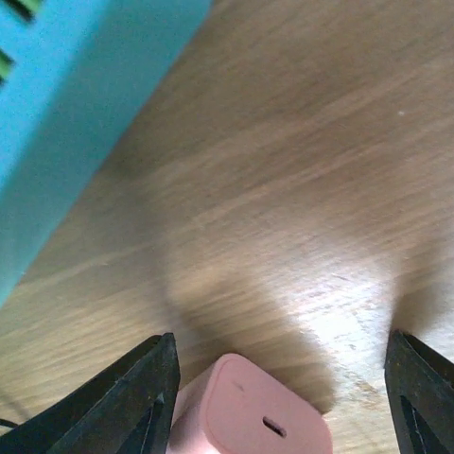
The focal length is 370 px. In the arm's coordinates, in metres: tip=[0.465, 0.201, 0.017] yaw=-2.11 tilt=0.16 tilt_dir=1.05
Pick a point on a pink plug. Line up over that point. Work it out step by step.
Pink plug: pixel (235, 410)
Going straight down, the gripper lands at: (285, 345)
Offset right in the image ≈ -0.009 m
Offset up in the image ≈ -0.006 m
Image right, in the arm's axes = (cos(yaw), sin(yaw)) = (cos(-2.11), sin(-2.11)) = (-0.513, -0.858)
Image up, in the arm's axes = (-sin(yaw), cos(yaw)) = (0.858, -0.513)
Move = offset right · image right + offset up · image up = -0.009 · (-0.513, -0.858) + (-0.006) · (0.858, -0.513) = (-0.001, 0.011) m
Goal = tip + move = (0.465, 0.201) + (-0.001, 0.011) = (0.464, 0.212) m
Length of the move = √((-0.001)² + 0.011²) = 0.011 m
Lined up already (within 0.02 m)? 0.011 < 0.02, so yes
